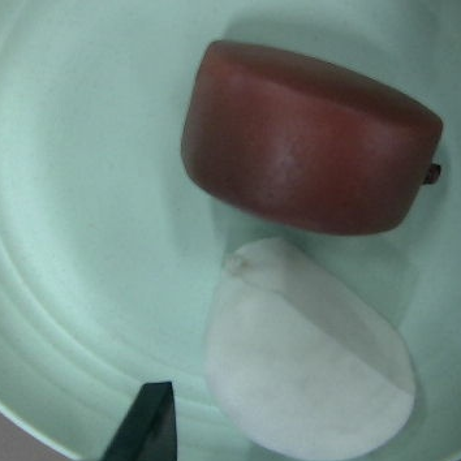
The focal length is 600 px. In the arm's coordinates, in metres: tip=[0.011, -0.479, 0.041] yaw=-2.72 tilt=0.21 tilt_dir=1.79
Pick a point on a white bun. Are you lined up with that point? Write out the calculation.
White bun: at (307, 374)
Spot straight below the gripper: (354, 374)
Gap right in the image ≈ -0.013 m
Gap up in the image ≈ 0.003 m
Image right, in the arm's axes = (cos(yaw), sin(yaw)) = (cos(-2.72), sin(-2.72)) = (-0.912, -0.409)
Image up, in the arm's axes = (-sin(yaw), cos(yaw)) = (0.409, -0.912)
Move = gap right · image right + gap up · image up = -0.013 · (-0.912, -0.409) + 0.003 · (0.409, -0.912) = (0.013, 0.003) m
Goal = tip + move = (0.011, -0.479) + (0.013, 0.003) = (0.024, -0.476) m
Length of the move = √(0.013² + 0.003²) = 0.013 m
Lined up (within 0.02 m)? 0.013 < 0.02, so yes
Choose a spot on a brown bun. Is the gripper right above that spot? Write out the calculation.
Brown bun: at (305, 138)
Spot straight below the gripper: (354, 374)
Gap right in the image ≈ -0.011 m
Gap up in the image ≈ 0.073 m
Image right, in the arm's axes = (cos(yaw), sin(yaw)) = (cos(-2.72), sin(-2.72)) = (-0.912, -0.409)
Image up, in the arm's axes = (-sin(yaw), cos(yaw)) = (0.409, -0.912)
Move = gap right · image right + gap up · image up = -0.011 · (-0.912, -0.409) + 0.073 · (0.409, -0.912) = (0.040, -0.062) m
Goal = tip + move = (0.011, -0.479) + (0.040, -0.062) = (0.051, -0.541) m
Length of the move = √(0.040² + (-0.062)²) = 0.074 m
Lined up (within 0.02 m)? 0.074 ≥ 0.02, so no
